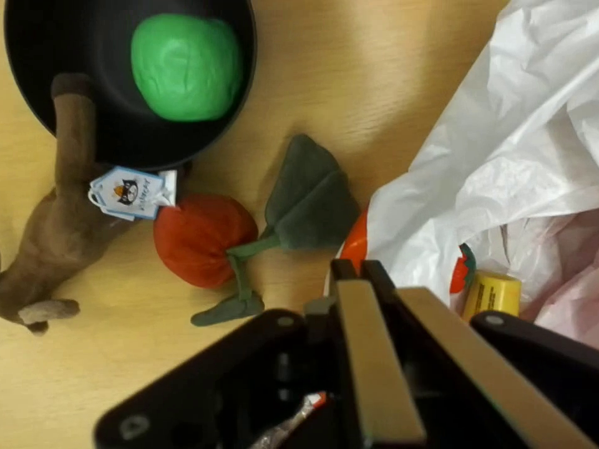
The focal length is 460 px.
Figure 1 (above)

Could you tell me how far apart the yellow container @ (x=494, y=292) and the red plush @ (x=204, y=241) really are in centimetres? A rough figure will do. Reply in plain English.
Estimated: 24 cm.
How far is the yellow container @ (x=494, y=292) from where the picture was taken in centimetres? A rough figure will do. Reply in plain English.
Looks like 39 cm.
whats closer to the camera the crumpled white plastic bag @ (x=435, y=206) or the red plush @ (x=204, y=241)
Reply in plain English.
I'd say the crumpled white plastic bag.
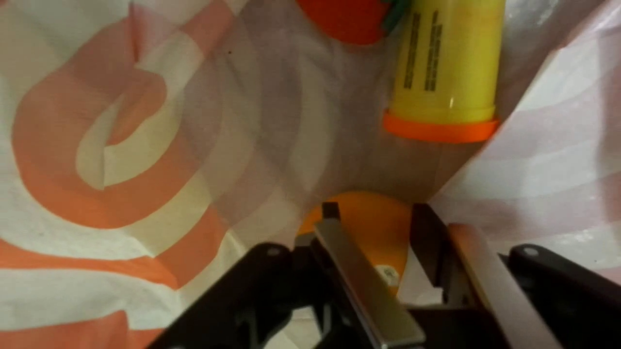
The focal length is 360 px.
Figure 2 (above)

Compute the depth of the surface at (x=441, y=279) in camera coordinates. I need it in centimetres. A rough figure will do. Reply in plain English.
Somewhere near 14 cm.
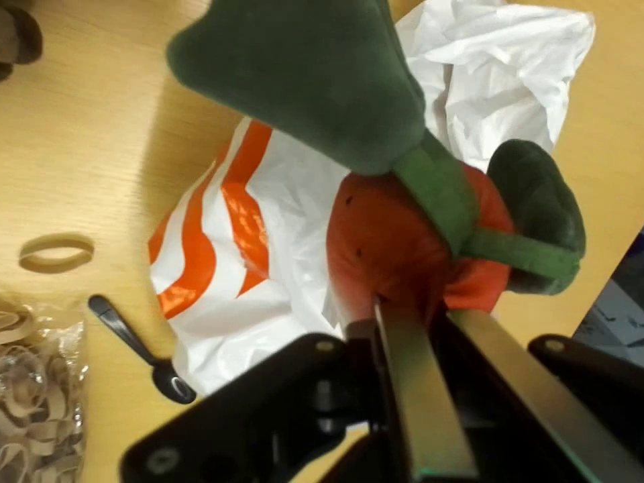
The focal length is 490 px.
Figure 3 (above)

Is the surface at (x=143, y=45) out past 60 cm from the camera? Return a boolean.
False
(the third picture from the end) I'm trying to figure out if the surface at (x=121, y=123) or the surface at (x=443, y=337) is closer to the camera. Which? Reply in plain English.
Closer: the surface at (x=443, y=337)
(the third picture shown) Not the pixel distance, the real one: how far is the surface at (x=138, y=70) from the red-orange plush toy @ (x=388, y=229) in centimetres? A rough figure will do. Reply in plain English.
Straight line: 30 cm.
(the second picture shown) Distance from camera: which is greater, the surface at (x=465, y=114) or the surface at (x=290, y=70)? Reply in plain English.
It's the surface at (x=290, y=70).
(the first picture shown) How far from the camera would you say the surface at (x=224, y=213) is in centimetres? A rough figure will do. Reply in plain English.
Roughly 35 cm.
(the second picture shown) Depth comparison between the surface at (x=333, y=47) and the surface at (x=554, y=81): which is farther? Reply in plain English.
the surface at (x=333, y=47)
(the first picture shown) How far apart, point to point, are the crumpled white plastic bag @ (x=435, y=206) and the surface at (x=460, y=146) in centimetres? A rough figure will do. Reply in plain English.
Approximately 5 cm.
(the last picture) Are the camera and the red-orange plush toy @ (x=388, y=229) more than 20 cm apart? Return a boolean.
False
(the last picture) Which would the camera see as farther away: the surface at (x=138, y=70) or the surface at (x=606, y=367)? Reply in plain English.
The surface at (x=138, y=70) is more distant.
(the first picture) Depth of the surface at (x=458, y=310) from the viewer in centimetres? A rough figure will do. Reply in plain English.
That's 41 cm.
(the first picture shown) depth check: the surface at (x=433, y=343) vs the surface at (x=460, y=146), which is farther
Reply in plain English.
That's the surface at (x=460, y=146).
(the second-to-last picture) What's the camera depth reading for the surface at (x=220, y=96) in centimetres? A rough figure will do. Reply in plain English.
Close to 19 cm.
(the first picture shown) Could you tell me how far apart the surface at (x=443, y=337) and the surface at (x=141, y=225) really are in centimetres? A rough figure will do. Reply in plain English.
34 cm
